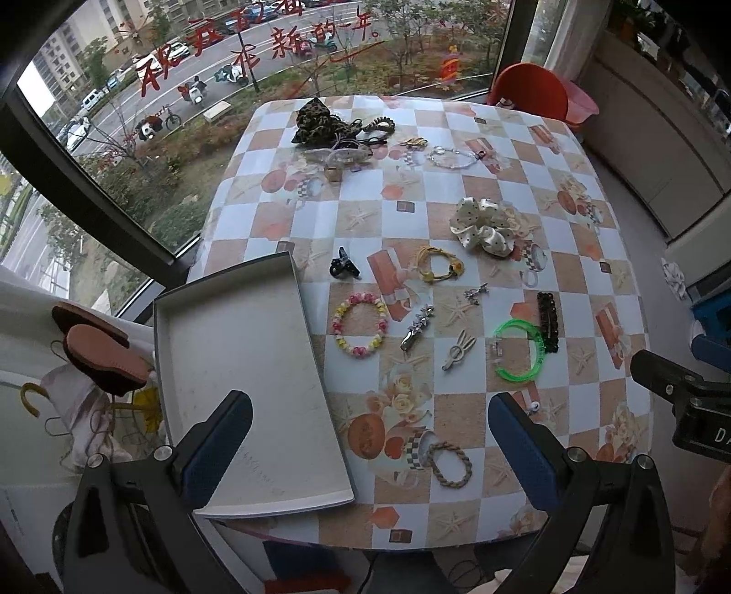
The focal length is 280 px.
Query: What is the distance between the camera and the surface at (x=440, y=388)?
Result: around 30.7 cm
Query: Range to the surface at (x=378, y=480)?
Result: around 27.7 cm
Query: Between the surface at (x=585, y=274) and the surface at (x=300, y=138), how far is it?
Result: around 51.6 cm
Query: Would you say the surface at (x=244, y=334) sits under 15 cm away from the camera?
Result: no
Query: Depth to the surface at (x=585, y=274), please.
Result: around 34.3 cm
